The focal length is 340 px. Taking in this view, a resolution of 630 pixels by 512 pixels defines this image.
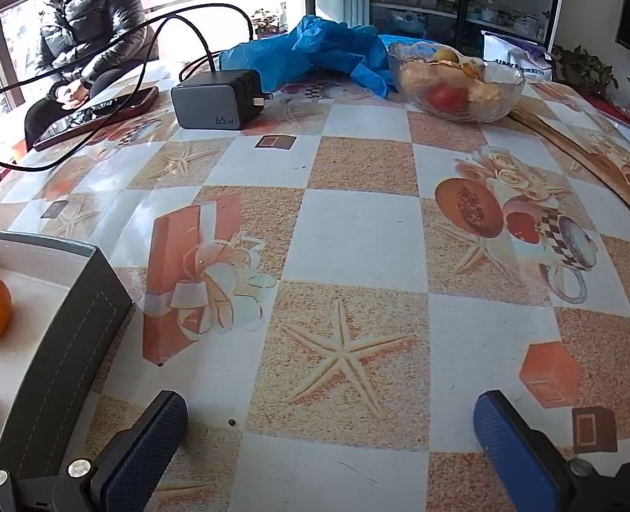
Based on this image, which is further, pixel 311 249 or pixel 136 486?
pixel 311 249

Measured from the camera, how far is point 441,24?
4.312 feet

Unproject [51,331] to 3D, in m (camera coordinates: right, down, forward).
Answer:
(-0.093, 0.023, 0.091)

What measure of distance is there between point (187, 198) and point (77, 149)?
204 mm

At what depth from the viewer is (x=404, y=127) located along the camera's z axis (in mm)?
244

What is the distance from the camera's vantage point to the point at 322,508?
0.08 meters

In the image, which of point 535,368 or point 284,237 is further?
point 284,237

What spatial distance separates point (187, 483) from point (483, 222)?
18.3 centimetres

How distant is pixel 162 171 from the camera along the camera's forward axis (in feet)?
0.71

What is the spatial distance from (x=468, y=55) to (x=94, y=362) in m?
1.84

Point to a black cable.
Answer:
(212, 61)

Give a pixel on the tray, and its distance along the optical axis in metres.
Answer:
(60, 342), 0.095 metres

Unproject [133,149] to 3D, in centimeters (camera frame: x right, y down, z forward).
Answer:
(-15.2, -9.4, 24.8)

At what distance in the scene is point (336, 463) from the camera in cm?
9.4

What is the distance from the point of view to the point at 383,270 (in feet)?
0.48

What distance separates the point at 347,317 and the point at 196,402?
0.07 metres

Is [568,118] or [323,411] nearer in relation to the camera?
[323,411]

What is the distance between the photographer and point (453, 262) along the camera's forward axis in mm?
150

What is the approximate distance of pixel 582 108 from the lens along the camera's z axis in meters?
0.33
